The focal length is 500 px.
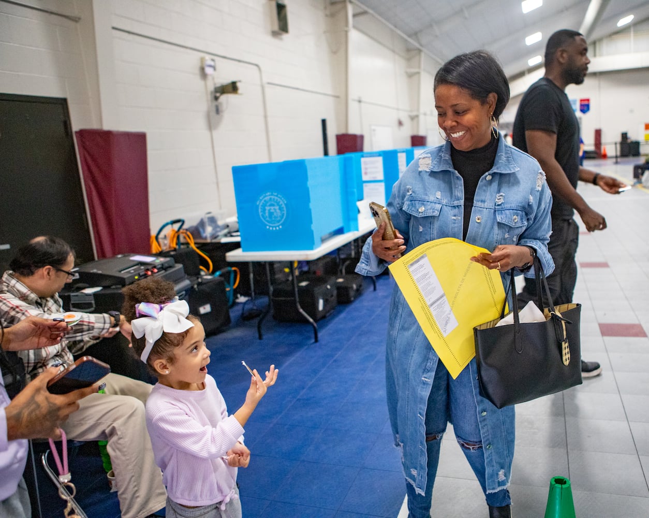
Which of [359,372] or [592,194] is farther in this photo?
[592,194]

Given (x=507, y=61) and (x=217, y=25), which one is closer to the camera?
(x=217, y=25)

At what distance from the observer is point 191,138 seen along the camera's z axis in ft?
16.0

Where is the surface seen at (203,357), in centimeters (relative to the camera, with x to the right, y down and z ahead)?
(-36, 29, 146)

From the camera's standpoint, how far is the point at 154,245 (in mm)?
4250

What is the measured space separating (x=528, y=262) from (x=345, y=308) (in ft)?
11.0

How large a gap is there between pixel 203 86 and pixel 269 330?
8.59 feet

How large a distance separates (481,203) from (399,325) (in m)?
0.41

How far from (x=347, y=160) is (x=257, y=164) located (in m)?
0.92

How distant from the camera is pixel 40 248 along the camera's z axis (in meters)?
2.04

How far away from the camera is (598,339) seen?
3311mm

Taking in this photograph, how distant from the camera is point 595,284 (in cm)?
459

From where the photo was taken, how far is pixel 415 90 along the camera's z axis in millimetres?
13203

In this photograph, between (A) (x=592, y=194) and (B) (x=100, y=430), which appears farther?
(A) (x=592, y=194)

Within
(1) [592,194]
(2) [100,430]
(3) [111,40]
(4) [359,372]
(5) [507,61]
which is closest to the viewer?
(2) [100,430]

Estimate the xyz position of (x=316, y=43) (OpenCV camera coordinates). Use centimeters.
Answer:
(-12, -323, 745)

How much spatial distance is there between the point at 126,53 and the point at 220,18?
153cm

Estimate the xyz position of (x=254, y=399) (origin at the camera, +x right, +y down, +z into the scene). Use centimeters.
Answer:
(-20, 40, 141)

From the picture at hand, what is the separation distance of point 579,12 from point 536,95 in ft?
51.1

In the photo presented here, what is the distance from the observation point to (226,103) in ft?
17.6

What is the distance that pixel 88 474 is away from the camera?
7.73 ft

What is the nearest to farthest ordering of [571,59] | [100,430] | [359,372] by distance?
[100,430] < [571,59] < [359,372]

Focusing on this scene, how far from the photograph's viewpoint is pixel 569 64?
235cm
